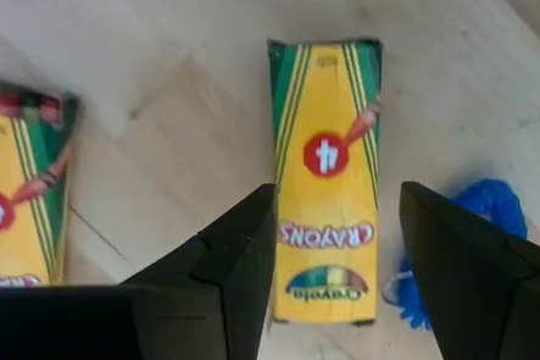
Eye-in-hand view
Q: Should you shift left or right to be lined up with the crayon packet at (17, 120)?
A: left
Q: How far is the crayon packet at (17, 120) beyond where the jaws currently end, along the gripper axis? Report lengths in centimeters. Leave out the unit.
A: 2.8
